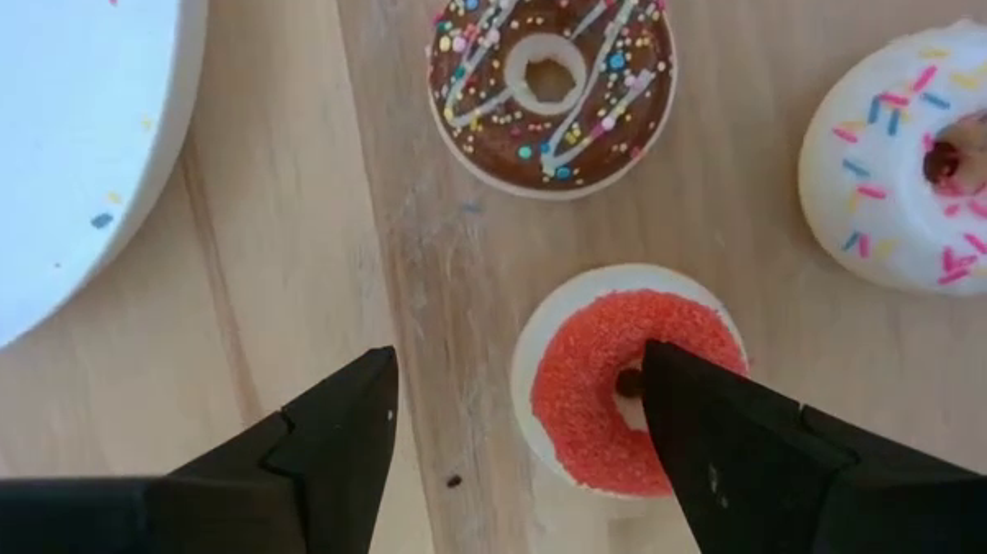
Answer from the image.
Which is the closer of the white plate located at (71, 40) and the red donut located at (605, 453) to the gripper's fingertips? Return JSON. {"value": "red donut"}
Toward the tiny brown donut located at (569, 13): must the white plate located at (71, 40) shift left or right in the frame? Return JSON. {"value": "right"}
Going by the picture alone, is the red donut located at (605, 453) up or down from the tiny brown donut located at (569, 13)? One word. Return JSON. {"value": "down"}
